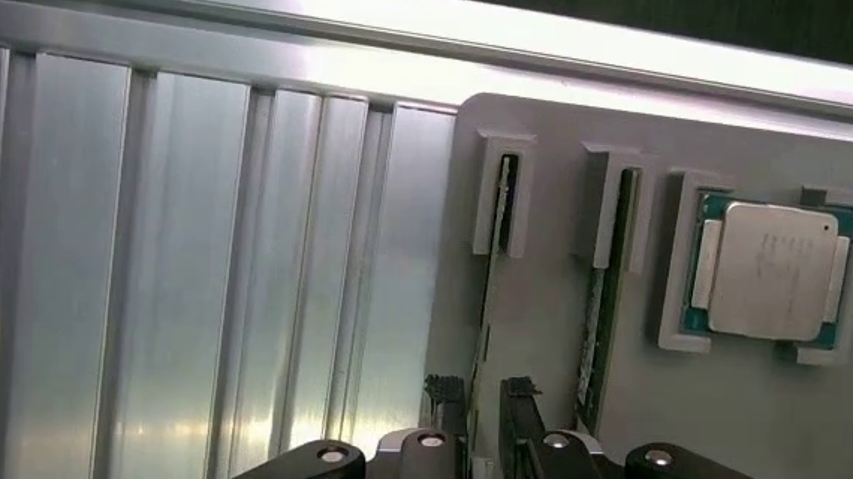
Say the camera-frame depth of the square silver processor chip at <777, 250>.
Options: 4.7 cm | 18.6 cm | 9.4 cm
18.6 cm
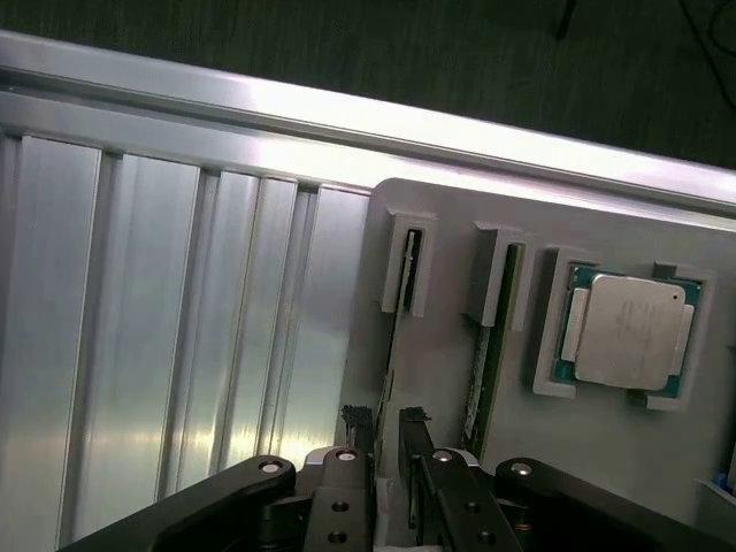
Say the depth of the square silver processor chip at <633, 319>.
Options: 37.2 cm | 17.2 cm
17.2 cm
